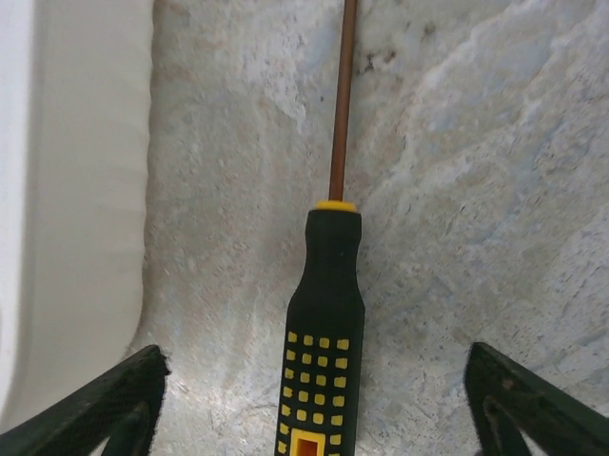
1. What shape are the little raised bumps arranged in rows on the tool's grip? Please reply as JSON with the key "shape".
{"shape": "square"}
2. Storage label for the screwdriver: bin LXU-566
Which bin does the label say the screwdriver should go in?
The screwdriver should go in bin LXU-566.
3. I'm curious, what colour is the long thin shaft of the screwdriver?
The shaft is reddish brown.
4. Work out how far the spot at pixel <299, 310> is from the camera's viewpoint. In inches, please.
4.6 inches
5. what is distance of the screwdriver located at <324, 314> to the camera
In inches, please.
4.5 inches
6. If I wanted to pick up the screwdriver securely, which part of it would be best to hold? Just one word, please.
Handle
